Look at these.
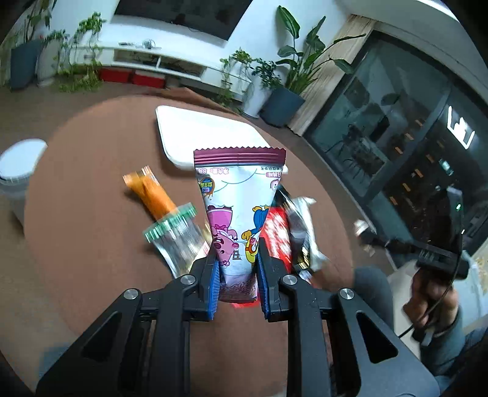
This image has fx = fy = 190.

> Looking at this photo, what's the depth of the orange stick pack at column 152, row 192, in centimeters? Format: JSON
{"estimate_cm": 23.1}
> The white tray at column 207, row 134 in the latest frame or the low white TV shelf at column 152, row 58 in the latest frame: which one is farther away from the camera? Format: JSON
{"estimate": "low white TV shelf"}
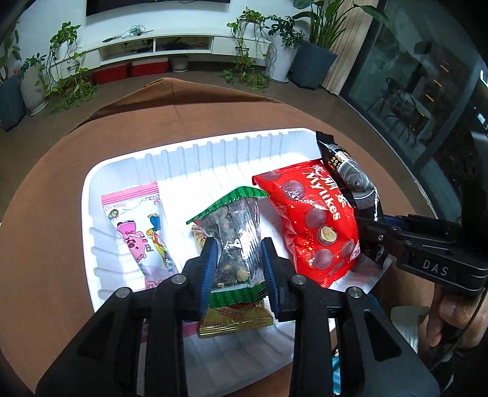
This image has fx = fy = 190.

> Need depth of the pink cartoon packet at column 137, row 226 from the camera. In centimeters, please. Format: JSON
{"estimate_cm": 13.4}
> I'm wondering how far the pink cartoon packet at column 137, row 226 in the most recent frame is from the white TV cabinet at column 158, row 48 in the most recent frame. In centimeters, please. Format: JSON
{"estimate_cm": 194.6}
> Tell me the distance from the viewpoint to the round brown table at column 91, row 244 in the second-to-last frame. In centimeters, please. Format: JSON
{"estimate_cm": 17.4}
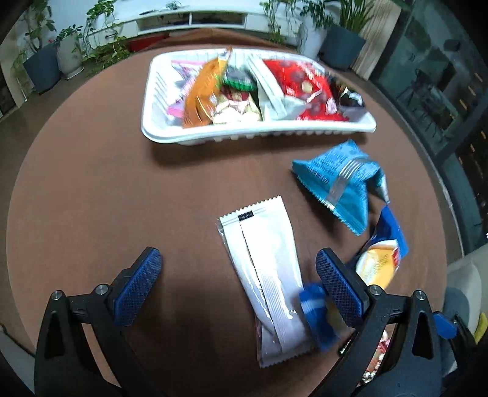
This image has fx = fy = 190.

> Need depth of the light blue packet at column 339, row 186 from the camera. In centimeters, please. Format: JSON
{"estimate_cm": 13.2}
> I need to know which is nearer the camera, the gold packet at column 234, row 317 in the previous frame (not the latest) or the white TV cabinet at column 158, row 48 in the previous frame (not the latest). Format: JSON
{"estimate": "gold packet"}
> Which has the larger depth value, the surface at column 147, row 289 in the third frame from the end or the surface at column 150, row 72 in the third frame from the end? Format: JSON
{"estimate": "surface at column 150, row 72 in the third frame from the end"}
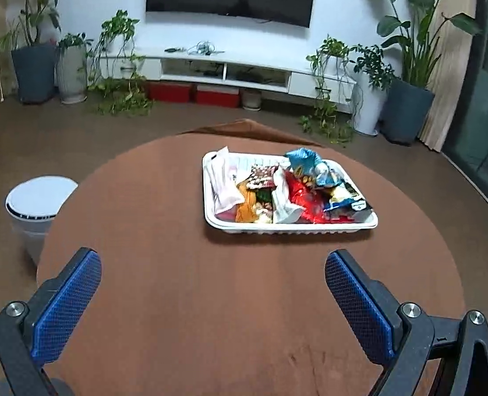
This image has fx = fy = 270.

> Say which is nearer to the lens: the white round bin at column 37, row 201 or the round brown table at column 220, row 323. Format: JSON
{"estimate": "round brown table"}
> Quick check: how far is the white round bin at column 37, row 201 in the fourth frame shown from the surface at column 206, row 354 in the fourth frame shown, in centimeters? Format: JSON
{"estimate_cm": 70.4}
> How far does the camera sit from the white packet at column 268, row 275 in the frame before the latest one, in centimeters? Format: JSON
{"estimate_cm": 12.3}
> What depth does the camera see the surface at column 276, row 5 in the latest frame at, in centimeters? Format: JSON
{"estimate_cm": 189.6}
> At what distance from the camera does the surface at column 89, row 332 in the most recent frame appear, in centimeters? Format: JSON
{"estimate_cm": 28.0}
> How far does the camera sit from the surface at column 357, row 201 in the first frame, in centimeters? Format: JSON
{"estimate_cm": 250.4}
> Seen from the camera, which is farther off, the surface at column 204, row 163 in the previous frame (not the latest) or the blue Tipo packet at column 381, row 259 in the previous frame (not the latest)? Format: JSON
{"estimate": "surface at column 204, row 163 in the previous frame (not the latest)"}
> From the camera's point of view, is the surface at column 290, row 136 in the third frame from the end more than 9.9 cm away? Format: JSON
{"estimate": true}
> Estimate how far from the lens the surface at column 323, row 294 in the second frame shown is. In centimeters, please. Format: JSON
{"estimate_cm": 6.7}
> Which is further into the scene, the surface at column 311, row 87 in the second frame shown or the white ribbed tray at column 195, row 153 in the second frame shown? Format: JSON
{"estimate": "surface at column 311, row 87 in the second frame shown"}
